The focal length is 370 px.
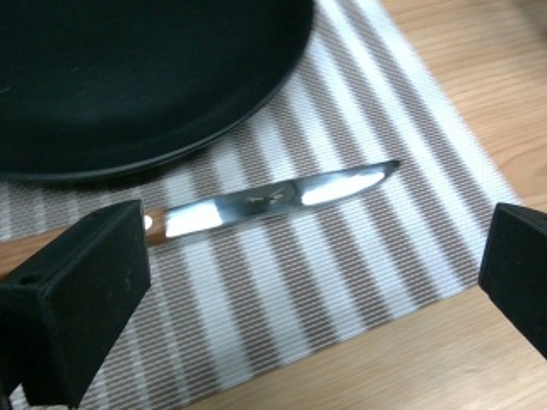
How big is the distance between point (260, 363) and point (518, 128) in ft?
0.563

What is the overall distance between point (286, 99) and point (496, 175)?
0.354ft

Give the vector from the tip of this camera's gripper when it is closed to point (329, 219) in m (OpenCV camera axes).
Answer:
(0.012, -0.001, 0.046)

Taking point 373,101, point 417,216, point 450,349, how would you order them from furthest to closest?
point 373,101
point 417,216
point 450,349

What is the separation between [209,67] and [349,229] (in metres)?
0.106

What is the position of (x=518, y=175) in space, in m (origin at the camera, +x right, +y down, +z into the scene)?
(0.118, -0.014, 0.175)

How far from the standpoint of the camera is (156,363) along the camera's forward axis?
0.131 meters

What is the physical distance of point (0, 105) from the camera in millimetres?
166

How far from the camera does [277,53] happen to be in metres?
0.175

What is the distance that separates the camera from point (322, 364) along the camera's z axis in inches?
5.28

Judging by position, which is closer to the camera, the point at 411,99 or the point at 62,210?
the point at 62,210

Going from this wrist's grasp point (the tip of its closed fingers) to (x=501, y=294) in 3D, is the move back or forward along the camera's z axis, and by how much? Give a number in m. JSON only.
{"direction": "back", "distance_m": 0.027}

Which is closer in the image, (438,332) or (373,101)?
(438,332)

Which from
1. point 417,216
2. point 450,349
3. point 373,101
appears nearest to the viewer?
point 450,349

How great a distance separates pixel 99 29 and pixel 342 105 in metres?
0.132

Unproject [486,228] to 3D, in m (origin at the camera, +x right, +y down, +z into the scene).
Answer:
(0.094, 0.010, 0.161)

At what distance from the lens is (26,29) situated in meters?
0.189

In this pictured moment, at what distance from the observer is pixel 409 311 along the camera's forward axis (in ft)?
0.471

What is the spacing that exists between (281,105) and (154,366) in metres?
0.128

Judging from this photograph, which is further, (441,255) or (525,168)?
(525,168)

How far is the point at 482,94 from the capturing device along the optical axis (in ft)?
0.644

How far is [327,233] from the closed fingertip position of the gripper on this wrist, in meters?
0.045

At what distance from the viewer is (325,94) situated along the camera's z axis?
0.623ft

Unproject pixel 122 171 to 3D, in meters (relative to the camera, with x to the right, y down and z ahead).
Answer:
(-0.055, -0.012, 0.136)

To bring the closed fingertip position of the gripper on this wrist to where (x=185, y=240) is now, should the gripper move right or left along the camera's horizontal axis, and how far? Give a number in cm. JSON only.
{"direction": "left", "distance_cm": 4.7}

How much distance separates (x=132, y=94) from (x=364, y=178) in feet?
0.378

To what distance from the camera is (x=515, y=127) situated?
188mm
